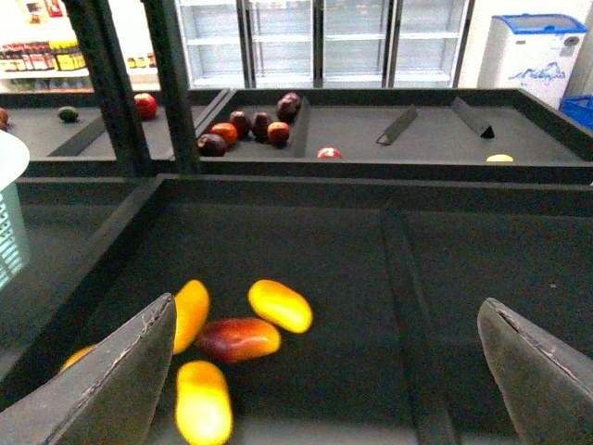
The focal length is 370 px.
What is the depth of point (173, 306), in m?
0.096
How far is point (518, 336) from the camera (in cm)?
8.4
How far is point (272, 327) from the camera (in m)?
0.529
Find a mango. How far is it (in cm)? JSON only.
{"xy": [274, 301], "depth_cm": 56.4}
